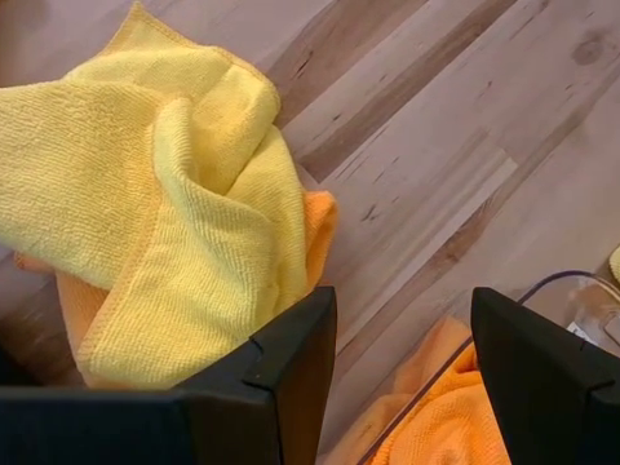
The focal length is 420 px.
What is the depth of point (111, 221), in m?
0.210
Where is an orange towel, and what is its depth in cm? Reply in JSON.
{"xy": [82, 297], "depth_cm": 22.1}
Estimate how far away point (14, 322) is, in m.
0.252
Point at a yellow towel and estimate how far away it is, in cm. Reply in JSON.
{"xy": [125, 173], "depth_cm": 22.5}
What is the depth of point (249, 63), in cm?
28.3
